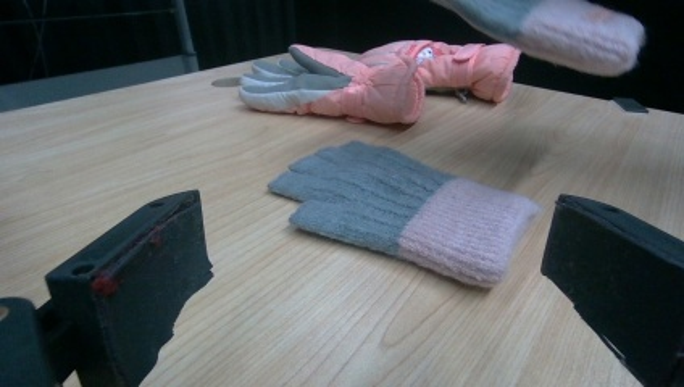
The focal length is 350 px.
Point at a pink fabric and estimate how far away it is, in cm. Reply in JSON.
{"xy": [462, 234], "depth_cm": 17.6}
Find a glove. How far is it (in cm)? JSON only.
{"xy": [383, 203], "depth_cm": 21.1}
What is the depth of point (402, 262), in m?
0.186
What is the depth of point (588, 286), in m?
0.079
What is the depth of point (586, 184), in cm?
25.1
